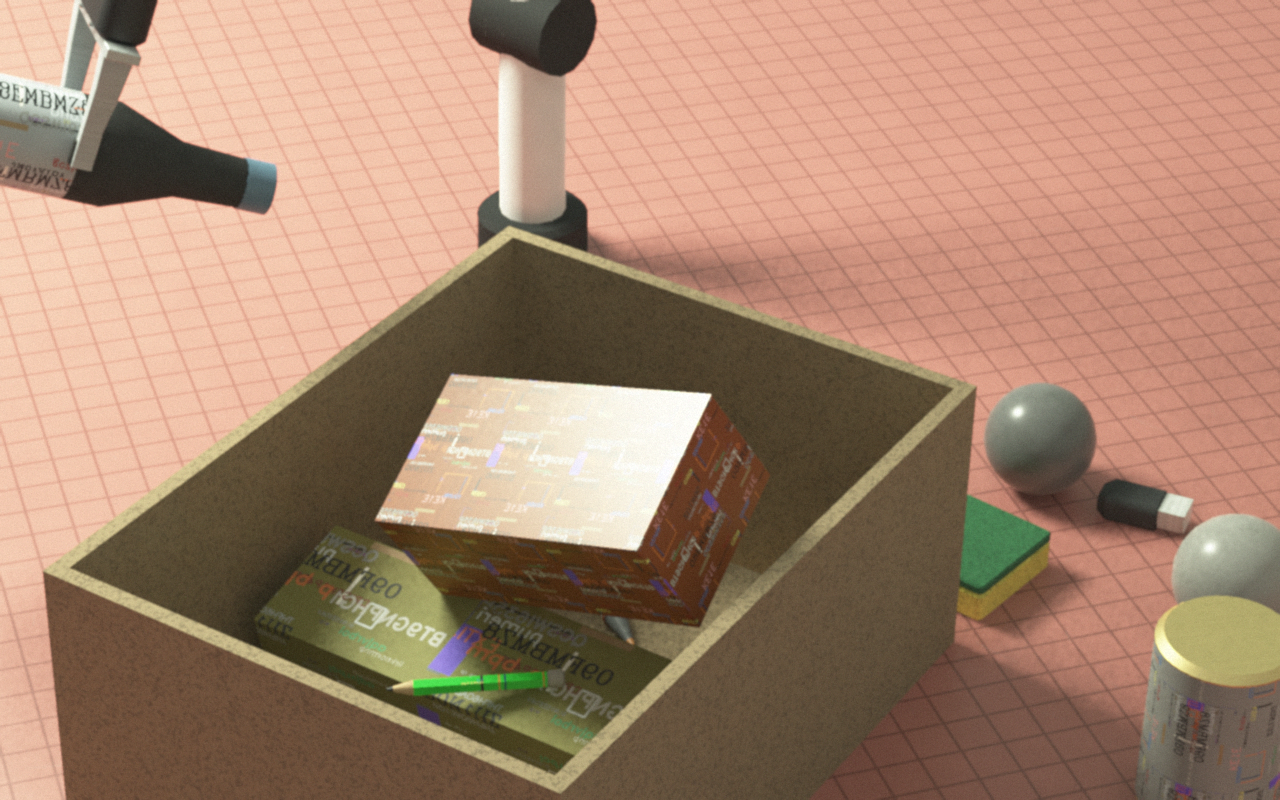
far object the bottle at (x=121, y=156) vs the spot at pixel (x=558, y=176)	the spot at pixel (x=558, y=176)
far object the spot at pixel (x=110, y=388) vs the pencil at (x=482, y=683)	the spot at pixel (x=110, y=388)
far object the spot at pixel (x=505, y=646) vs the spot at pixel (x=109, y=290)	the spot at pixel (x=109, y=290)
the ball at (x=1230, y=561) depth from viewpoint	1.78 m
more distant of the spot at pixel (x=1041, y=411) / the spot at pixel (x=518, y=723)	the spot at pixel (x=1041, y=411)
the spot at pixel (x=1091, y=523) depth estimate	1.92 m
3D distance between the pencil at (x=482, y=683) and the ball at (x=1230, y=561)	0.43 m
